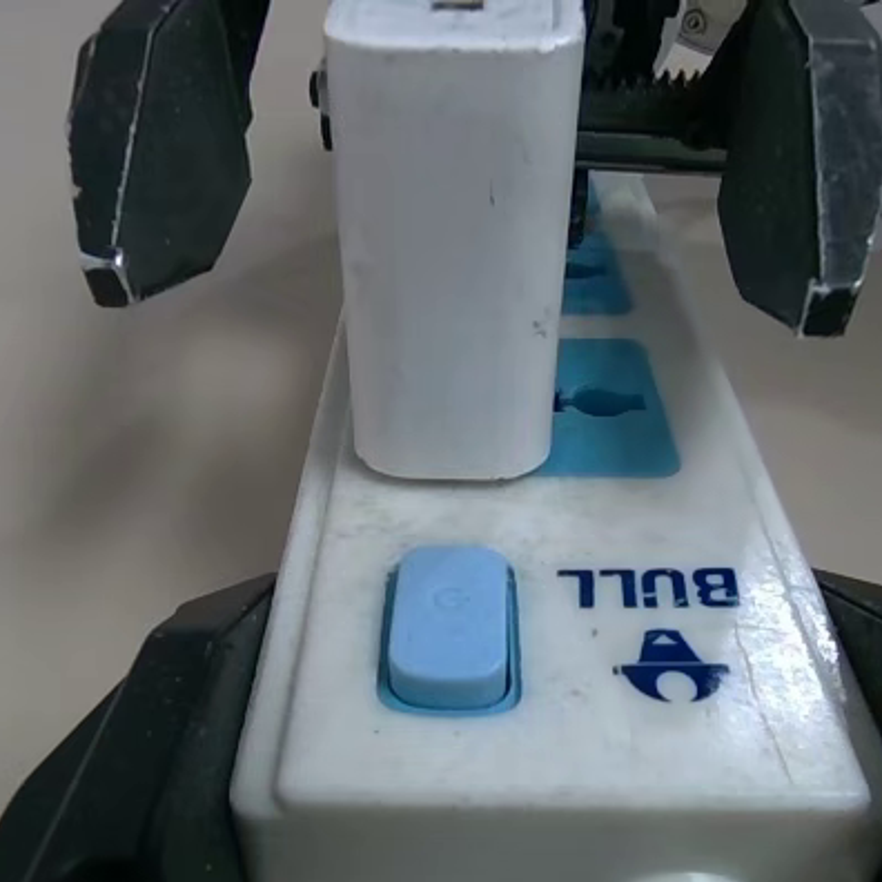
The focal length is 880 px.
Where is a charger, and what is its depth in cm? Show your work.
Position in the image: (455, 237)
Edge pixels: (339, 240), (566, 240)
Size in pixels = 566 - 339 = 227 px
Actual size ≈ 2.2 cm
Distance from the camera = focal length · actual size / size in pixels = 880 · 2.2 / 227 = 8.5 cm
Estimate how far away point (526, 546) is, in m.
0.095
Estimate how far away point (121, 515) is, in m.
0.148
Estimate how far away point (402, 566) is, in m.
0.089
